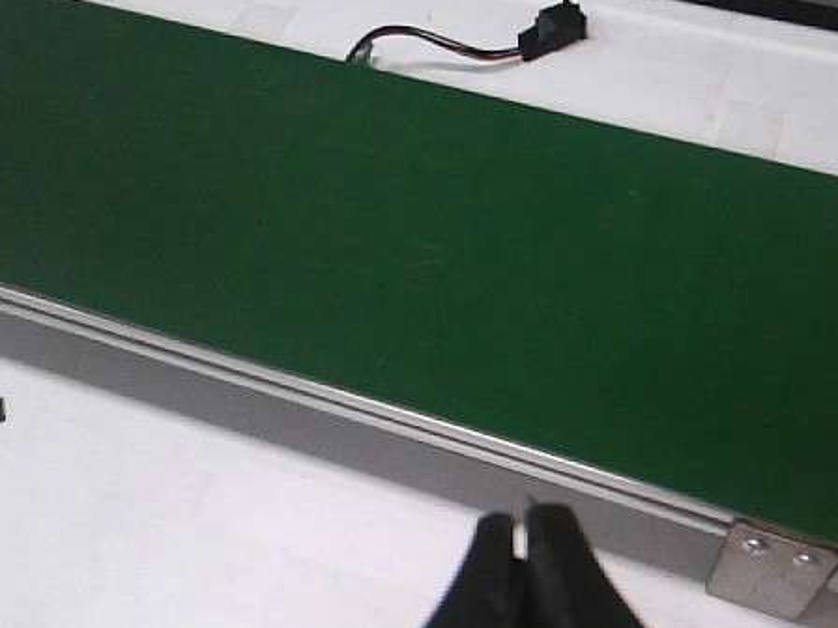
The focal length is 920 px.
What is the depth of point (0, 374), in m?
0.406
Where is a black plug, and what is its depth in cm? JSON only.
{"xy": [558, 27], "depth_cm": 49.9}
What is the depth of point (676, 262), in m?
0.341
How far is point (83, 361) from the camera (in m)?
0.407
